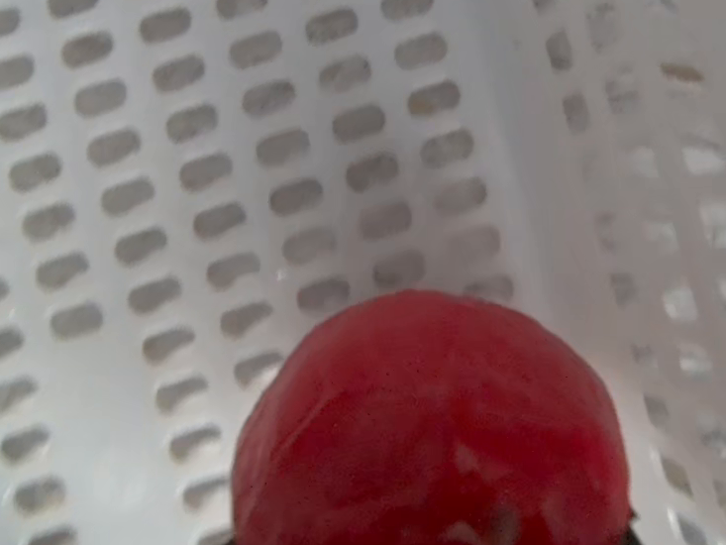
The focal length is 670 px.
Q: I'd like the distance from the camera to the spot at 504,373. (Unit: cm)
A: Around 7.5 cm
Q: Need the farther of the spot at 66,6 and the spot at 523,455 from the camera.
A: The spot at 66,6
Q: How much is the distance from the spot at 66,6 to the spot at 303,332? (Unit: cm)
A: Around 7.7 cm
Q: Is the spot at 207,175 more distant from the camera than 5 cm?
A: Yes
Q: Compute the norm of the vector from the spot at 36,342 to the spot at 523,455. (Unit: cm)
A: Around 10.6 cm
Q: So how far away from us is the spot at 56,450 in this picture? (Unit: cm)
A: Around 14.3 cm
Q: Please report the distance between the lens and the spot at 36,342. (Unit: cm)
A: Around 14.1 cm
